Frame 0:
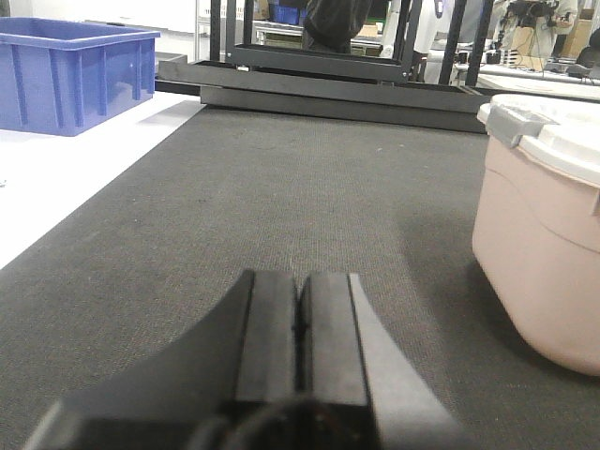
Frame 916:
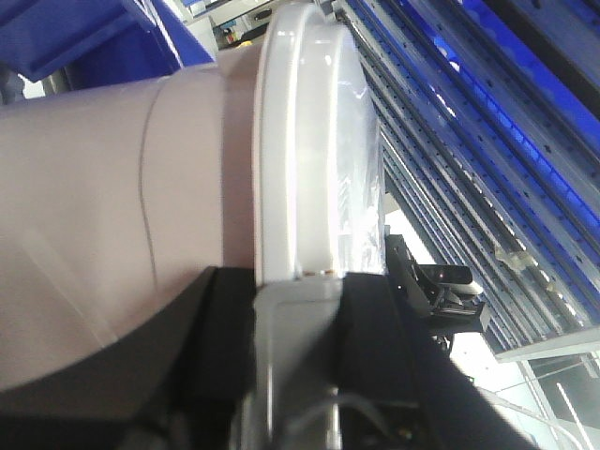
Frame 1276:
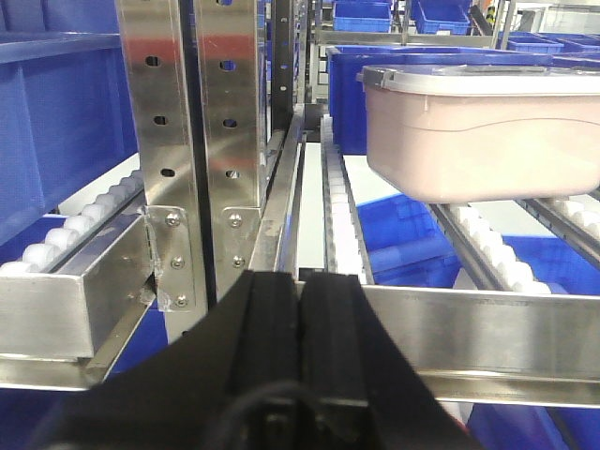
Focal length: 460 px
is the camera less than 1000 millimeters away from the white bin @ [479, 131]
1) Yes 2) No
1
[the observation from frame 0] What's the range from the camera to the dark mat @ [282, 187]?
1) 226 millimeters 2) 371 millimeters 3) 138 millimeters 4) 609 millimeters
4
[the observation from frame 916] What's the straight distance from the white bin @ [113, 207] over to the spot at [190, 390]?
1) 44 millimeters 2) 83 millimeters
2
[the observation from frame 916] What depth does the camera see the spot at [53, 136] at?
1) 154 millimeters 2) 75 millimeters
1
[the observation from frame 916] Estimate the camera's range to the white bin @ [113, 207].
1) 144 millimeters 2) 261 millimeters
1
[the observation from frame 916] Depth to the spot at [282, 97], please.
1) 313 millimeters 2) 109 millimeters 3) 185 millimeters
2
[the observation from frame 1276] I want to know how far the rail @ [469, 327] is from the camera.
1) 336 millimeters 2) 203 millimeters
1
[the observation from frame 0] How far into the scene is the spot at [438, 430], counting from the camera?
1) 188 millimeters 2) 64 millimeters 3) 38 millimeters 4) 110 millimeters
2
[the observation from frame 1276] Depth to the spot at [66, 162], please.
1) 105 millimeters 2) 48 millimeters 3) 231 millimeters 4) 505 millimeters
4
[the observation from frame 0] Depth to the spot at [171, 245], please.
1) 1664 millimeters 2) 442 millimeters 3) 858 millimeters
2
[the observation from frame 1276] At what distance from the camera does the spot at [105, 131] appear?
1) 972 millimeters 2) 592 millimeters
2
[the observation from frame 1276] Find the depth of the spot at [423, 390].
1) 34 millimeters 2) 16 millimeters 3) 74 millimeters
3
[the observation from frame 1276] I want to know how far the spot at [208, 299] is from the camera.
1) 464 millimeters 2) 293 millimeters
1
